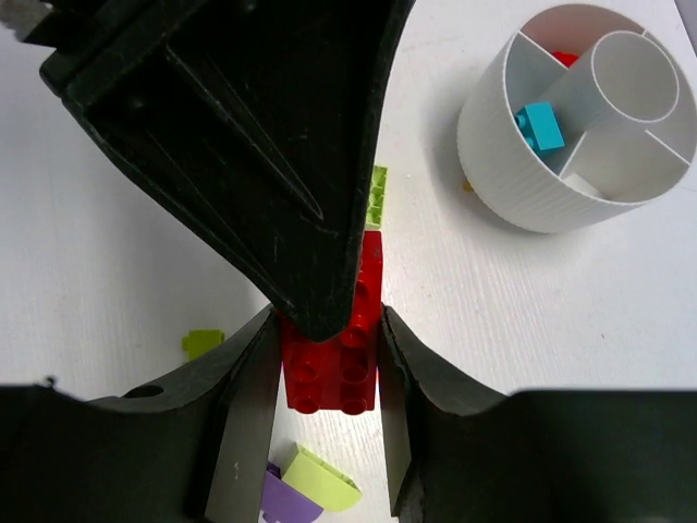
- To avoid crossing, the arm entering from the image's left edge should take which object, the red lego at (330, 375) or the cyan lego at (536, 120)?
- the red lego
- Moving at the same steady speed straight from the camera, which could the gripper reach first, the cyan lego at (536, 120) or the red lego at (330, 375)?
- the red lego
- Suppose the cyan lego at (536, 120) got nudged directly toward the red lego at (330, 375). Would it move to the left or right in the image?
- left
